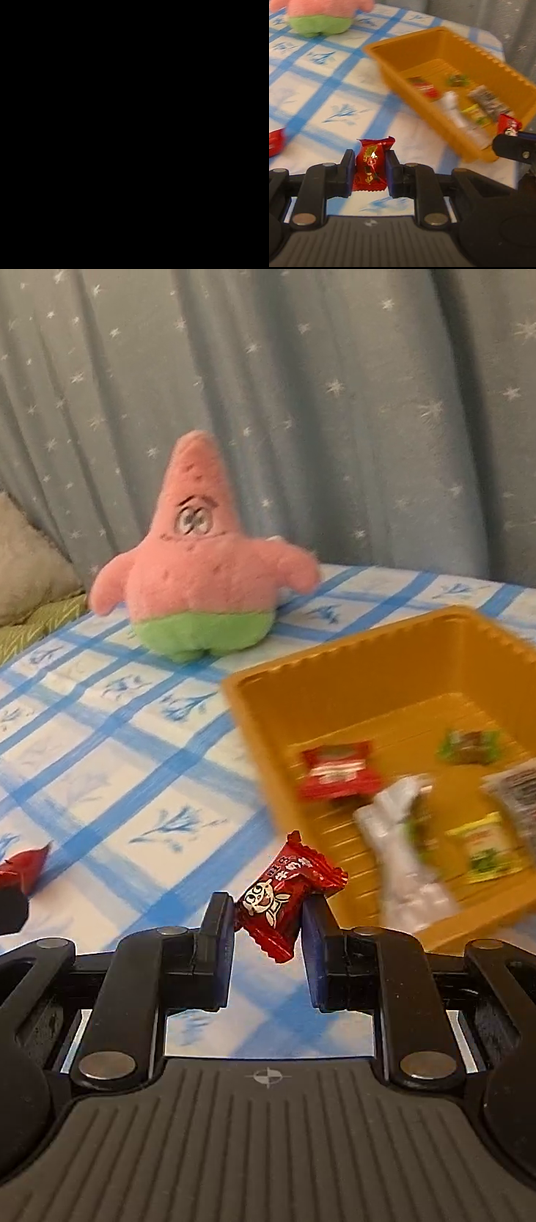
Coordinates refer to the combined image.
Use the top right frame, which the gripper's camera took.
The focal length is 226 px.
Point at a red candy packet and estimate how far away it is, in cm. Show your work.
Position in the image: (371, 166)
Edge pixels: (368, 191), (377, 139)
Span in the image = √((377 - 368)² + (191 - 139)²) = 53 px
True span ≈ 3.6 cm
Depth = focal length × true span / span in the image = 226 × 3.6 / 53 = 15.4 cm
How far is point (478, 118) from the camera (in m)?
0.33
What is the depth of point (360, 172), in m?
0.14
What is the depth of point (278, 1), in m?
0.45
